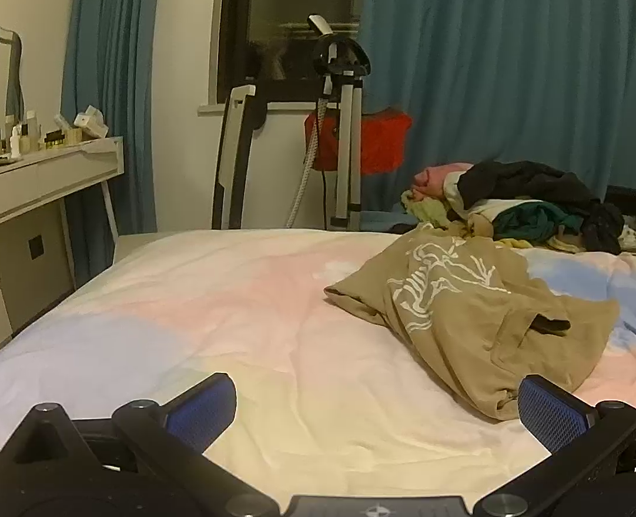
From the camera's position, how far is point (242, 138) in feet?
4.195

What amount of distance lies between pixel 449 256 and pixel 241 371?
0.347 meters

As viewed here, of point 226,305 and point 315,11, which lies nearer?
point 226,305

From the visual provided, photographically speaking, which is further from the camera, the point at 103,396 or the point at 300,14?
the point at 300,14

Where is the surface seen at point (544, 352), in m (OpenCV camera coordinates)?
(0.254, 0.107, 0.441)

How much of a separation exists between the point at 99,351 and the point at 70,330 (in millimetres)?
74

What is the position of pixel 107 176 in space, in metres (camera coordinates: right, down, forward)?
(-0.873, -0.338, 1.644)

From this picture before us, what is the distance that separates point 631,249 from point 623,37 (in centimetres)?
95.3

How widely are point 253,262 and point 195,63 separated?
143.9 centimetres

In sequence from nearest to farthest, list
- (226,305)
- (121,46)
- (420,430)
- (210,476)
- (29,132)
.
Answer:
(210,476), (420,430), (226,305), (29,132), (121,46)

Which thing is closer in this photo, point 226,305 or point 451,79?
point 226,305

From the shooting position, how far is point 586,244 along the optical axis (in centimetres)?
123.9

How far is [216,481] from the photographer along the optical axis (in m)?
0.067

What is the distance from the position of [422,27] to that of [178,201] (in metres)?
1.290

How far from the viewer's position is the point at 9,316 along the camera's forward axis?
148.4cm

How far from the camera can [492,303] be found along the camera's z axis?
1.754 feet

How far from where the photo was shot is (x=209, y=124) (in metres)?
1.821

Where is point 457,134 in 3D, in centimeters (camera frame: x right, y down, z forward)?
(54.6, -50.0, 165.1)

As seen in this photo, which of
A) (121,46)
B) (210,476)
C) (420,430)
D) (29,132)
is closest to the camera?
(210,476)

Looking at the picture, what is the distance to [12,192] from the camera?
43.64 inches

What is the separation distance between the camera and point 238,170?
1305mm

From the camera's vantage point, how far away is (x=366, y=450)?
0.337 meters

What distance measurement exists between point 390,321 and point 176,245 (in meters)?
0.413
